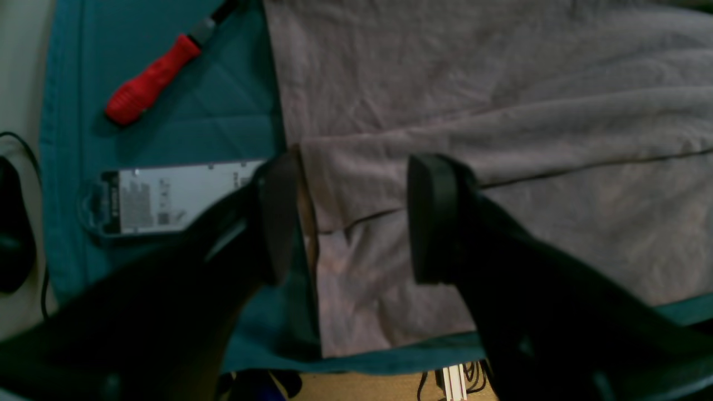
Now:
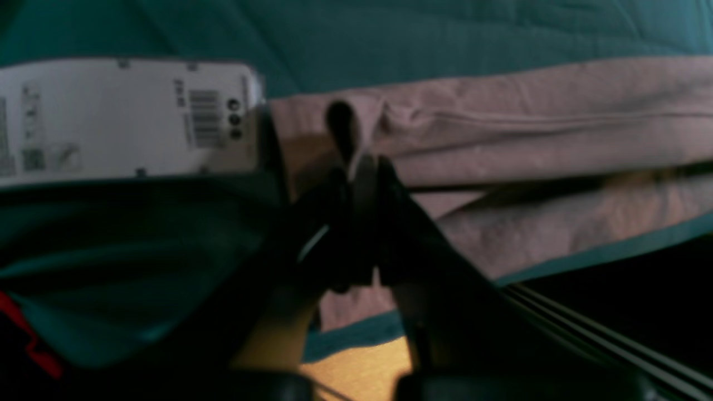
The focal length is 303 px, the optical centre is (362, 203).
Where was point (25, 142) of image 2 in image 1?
[160, 209]
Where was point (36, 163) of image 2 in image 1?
[165, 220]
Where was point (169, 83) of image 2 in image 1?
[231, 174]
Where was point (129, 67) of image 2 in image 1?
[213, 168]
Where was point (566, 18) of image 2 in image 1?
[547, 91]
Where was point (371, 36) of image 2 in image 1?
[363, 131]
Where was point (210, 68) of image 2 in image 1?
[253, 164]
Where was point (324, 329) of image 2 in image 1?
[325, 353]
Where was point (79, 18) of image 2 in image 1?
[196, 142]
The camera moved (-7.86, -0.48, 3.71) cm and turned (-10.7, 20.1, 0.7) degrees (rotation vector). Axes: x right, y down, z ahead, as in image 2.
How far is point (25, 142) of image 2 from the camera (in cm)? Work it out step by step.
Same point in image 1: (160, 209)
Lens distortion: too large to triangulate
Depth by eye ≈ 11.0 cm
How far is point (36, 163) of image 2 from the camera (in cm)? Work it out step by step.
Same point in image 1: (165, 220)
Lens distortion: too large to triangulate
Depth by eye ≈ 11.2 cm
